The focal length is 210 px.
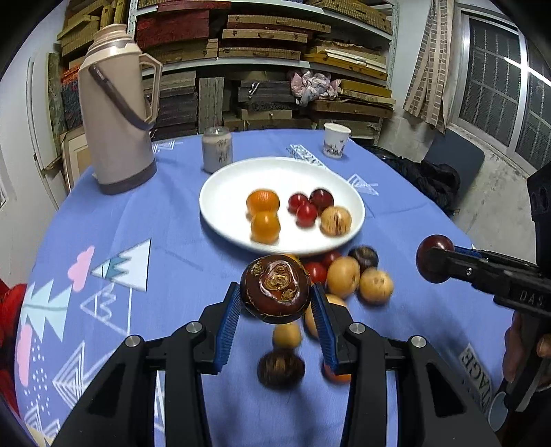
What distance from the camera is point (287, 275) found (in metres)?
0.11

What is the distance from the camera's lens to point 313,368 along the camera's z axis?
0.562ft

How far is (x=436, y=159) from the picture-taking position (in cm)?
104.5

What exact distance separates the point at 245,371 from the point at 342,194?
1.035ft

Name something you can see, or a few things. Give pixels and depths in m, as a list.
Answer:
- beige thermos (117, 113): 0.262 m
- paper cup (336, 139): 0.497 m
- white plate (310, 172): 0.405 m
- frosted jar (217, 150): 0.387 m
- desk (193, 261): 0.254 m

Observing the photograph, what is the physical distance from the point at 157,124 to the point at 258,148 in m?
1.03

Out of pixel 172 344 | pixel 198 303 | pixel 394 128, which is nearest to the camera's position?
pixel 172 344

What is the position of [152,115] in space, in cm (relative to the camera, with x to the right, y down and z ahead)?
(-26.9, -25.7, 34.6)

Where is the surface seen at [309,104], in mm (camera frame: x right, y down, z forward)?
(223, -880, 1234)

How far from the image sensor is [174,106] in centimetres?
105.0

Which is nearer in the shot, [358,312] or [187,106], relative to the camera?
[358,312]

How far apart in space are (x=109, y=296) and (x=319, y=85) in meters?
1.52

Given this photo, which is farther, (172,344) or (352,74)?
(352,74)

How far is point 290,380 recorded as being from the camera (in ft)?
0.49

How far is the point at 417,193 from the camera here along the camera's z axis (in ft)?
1.45

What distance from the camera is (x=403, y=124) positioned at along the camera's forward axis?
133.6 cm

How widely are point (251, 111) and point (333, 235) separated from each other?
1266 mm

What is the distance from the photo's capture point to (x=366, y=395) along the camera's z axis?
0.04 m
